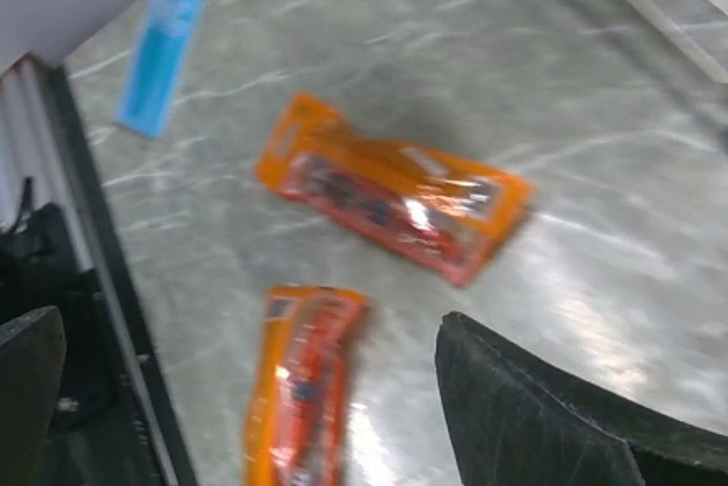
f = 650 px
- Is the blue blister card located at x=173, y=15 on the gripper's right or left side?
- left
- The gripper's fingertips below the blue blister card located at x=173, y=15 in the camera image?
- yes
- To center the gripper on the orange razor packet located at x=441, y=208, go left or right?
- right
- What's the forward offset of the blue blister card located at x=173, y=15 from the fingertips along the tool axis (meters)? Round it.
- about 0.17 m
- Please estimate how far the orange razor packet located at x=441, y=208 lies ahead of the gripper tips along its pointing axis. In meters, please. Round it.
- about 0.19 m
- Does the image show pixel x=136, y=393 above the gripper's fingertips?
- no
